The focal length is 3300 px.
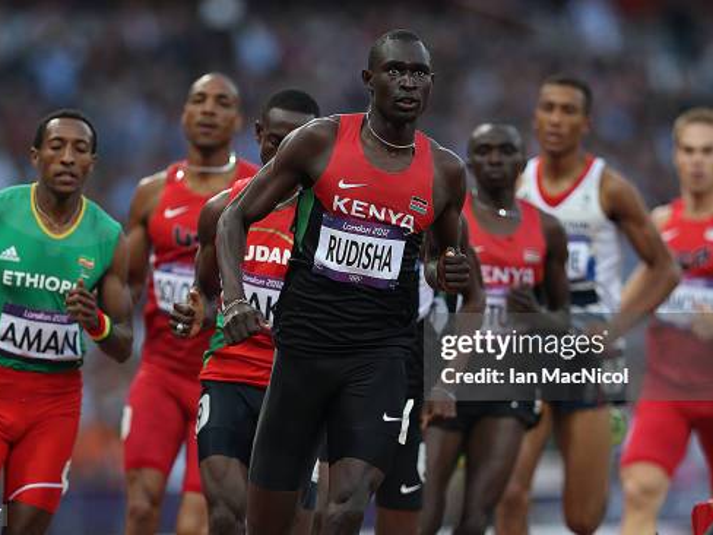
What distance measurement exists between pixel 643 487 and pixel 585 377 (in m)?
1.44

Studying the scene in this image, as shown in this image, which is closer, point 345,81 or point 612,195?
point 612,195

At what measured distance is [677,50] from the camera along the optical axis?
5311cm

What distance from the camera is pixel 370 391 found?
14.3m

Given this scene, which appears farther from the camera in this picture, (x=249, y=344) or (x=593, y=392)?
(x=593, y=392)

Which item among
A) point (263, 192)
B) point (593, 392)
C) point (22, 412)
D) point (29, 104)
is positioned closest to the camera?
point (263, 192)

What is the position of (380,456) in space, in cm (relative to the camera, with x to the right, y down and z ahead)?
(10, 82, 1429)

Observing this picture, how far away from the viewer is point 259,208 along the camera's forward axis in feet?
47.2

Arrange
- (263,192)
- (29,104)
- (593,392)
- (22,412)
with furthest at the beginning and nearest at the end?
(29,104), (593,392), (22,412), (263,192)

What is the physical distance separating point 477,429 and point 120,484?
11.3 meters

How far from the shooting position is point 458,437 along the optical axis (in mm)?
19049

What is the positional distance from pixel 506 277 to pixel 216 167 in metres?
2.07

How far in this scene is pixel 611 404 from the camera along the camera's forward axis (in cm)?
2133

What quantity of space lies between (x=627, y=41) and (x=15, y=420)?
37035 mm

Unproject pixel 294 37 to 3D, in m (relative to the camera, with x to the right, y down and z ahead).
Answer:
(-0.89, -3.29, 47.22)

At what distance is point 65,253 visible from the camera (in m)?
17.3

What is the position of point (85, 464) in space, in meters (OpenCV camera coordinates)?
(-2.45, 1.77, 29.82)

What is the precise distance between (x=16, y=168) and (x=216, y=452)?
23445 millimetres

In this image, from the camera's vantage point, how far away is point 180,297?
65.1ft

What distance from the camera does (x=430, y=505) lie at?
19.2m

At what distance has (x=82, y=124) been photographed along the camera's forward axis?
17713mm

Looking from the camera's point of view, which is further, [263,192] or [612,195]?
[612,195]

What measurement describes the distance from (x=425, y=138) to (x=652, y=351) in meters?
8.13
